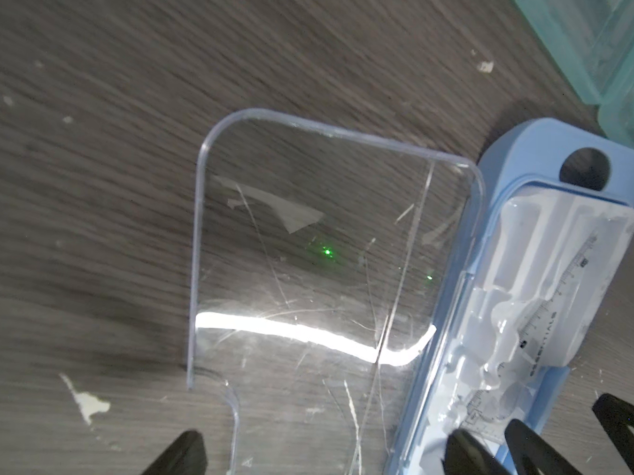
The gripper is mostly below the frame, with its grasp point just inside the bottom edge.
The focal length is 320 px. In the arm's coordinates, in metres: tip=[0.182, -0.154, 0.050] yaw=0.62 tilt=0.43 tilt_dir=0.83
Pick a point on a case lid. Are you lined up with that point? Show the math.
Case lid: at (336, 218)
Going straight down, the gripper lands at: (276, 372)
Gap right in the picture ≈ 0.026 m
Gap up in the picture ≈ 0.057 m
Picture right, in the arm's axes = (cos(yaw), sin(yaw)) = (cos(0.62), sin(0.62)) = (0.814, 0.581)
Picture up, in the arm's axes = (-sin(yaw), cos(yaw)) = (-0.581, 0.814)
Move = gap right * picture right + gap up * picture up = 0.026 * (0.814, 0.581) + 0.057 * (-0.581, 0.814) = (-0.012, 0.062) m
Goal = tip + move = (0.182, -0.154) + (-0.012, 0.062) = (0.170, -0.092) m
Distance to move = sqrt((-0.012)^2 + 0.062^2) = 0.063 m
Lined up (within 0.02 m)? 0.063 >= 0.02, so no
